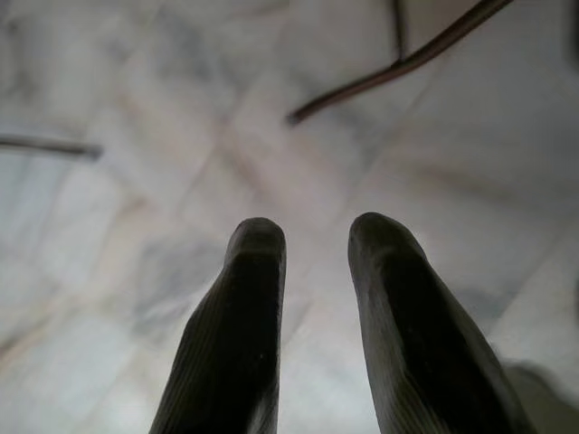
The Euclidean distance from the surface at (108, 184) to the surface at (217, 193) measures 25.1 centimetres.
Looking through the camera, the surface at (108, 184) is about 75.4 centimetres away.
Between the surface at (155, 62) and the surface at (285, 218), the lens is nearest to the surface at (285, 218).
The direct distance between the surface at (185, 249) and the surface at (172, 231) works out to 4.4 centimetres.
